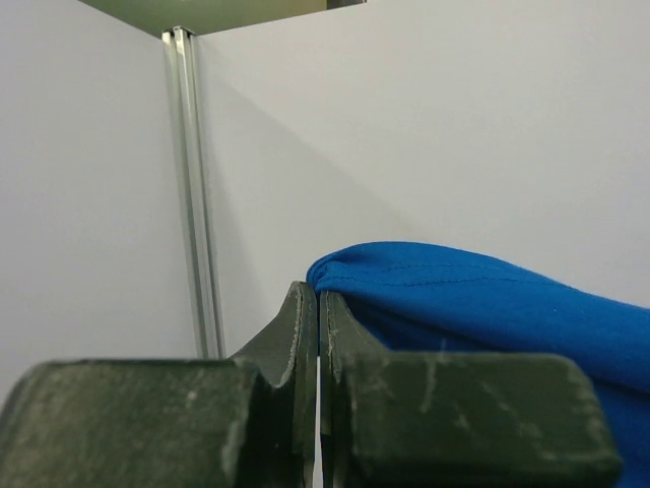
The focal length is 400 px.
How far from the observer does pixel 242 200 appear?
0.538m

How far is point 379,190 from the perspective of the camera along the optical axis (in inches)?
18.79

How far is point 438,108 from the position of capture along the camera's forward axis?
1.453 feet

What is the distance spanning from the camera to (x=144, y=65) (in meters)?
0.478

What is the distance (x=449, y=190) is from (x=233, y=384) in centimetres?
44.9

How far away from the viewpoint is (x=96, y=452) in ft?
0.097

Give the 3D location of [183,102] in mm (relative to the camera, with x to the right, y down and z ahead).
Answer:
(-187, -189, 521)

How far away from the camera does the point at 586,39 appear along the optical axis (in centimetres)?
38.9

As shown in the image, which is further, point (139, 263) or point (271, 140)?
point (271, 140)

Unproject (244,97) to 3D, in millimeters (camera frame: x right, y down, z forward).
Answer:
(-106, -193, 515)

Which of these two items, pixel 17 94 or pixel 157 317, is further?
pixel 157 317

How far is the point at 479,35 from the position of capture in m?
0.419

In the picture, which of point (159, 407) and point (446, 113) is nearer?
point (159, 407)

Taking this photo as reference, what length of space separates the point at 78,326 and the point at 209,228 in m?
0.207

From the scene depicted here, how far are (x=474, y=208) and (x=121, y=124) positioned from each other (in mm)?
409

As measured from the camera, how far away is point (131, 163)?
0.460 meters

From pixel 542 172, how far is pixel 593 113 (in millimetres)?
72
